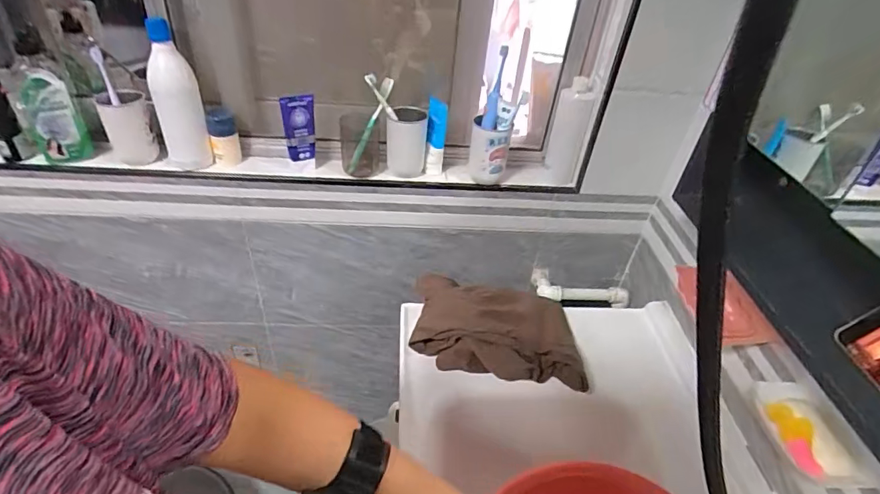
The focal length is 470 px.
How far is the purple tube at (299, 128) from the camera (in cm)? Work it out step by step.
Endpoints: (296, 95), (303, 161)
True size ≈ 12.7 cm
Size in the image = √((303 − 296)² + (161 − 95)²) = 66 px
Distance from the camera = focal length × true size ÷ size in the image = 470 × 12.7 ÷ 66 = 90.4 cm
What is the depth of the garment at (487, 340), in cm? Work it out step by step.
Endpoints: (407, 342), (585, 370)
True size ≈ 31.4 cm
Size in the image = √((585 − 407)² + (370 − 342)²) = 180 px
Distance from the camera = focal length × true size ÷ size in the image = 470 × 31.4 ÷ 180 = 82.0 cm
